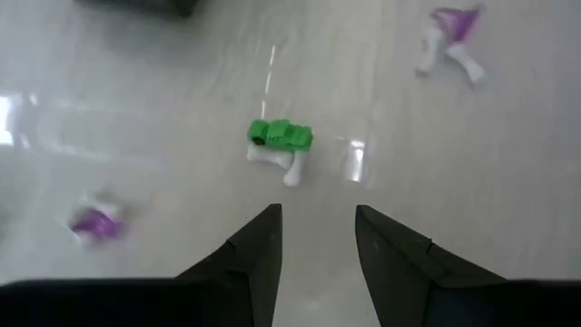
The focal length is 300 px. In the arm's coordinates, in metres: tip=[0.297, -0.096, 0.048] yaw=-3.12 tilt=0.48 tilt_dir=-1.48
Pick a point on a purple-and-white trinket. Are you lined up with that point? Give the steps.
Purple-and-white trinket: pixel (457, 23)
Going straight down, the gripper lands at: (315, 213)
Gap right in the picture ~ 0.080 m
Gap up in the picture ~ 0.104 m
Picture right, in the arm's axes = (cos(yaw), sin(yaw)) = (cos(-3.12), sin(-3.12)) = (-1.000, -0.022)
Picture up, in the arm's axes = (-sin(yaw), cos(yaw)) = (0.022, -1.000)
Move = gap right * picture right + gap up * picture up = 0.080 * (-1.000, -0.022) + 0.104 * (0.022, -1.000) = (-0.078, -0.106) m
Goal = tip + move = (0.297, -0.096) + (-0.078, -0.106) = (0.219, -0.202) m
Distance to move = sqrt((-0.078)**2 + (-0.106)**2) = 0.132 m
Lined up (within 0.02 m)? 0.132 >= 0.02, so no
